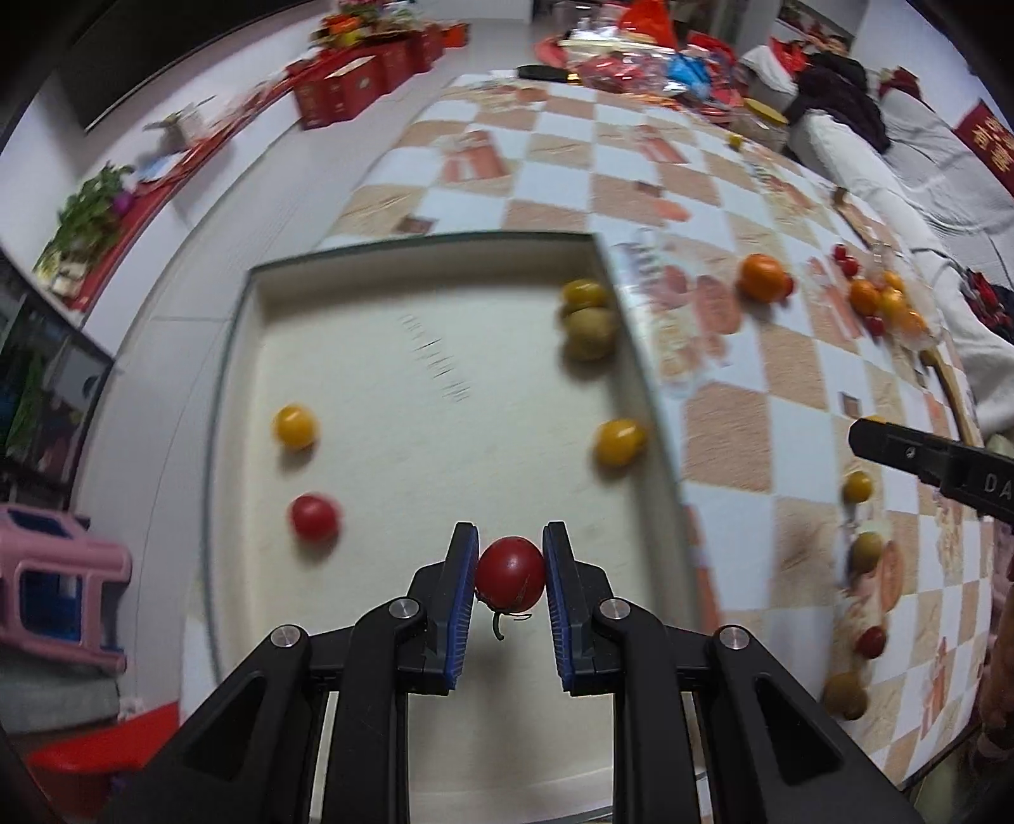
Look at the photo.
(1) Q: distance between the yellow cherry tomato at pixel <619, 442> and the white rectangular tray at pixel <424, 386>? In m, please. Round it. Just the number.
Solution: 0.10
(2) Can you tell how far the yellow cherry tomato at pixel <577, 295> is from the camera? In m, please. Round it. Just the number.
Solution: 0.20
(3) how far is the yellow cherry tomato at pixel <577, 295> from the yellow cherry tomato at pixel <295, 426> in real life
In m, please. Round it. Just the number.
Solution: 0.16
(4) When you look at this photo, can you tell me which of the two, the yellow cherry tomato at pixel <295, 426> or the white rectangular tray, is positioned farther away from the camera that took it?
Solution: white rectangular tray
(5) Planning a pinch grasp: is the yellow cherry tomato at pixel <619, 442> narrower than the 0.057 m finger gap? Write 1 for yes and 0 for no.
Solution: 1
